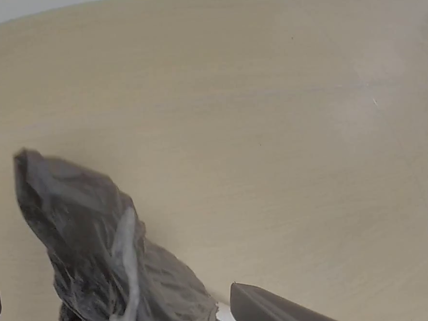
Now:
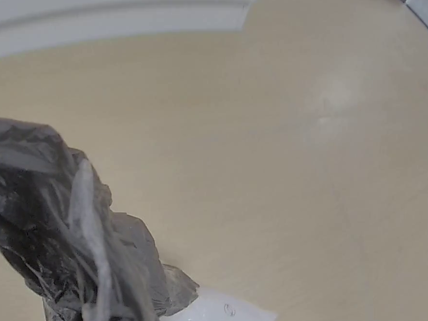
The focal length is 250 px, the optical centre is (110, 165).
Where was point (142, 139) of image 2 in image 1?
[190, 92]
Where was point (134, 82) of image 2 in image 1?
[174, 35]
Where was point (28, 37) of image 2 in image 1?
out of view
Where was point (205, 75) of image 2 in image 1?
[254, 31]
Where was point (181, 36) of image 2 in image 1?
out of view
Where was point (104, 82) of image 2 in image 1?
[140, 35]
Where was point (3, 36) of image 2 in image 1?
out of view
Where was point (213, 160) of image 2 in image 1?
[275, 117]
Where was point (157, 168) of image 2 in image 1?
[210, 123]
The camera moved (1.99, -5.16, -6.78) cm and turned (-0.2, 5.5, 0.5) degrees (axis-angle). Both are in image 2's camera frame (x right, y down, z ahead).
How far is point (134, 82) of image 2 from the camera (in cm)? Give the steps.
Same point in image 1: (174, 35)
Lens distortion: too large to triangulate
Estimated depth ≈ 41.3 cm
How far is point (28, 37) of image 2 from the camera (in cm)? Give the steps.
Same point in image 1: out of view, so can't triangulate
Estimated depth ≈ 43.1 cm
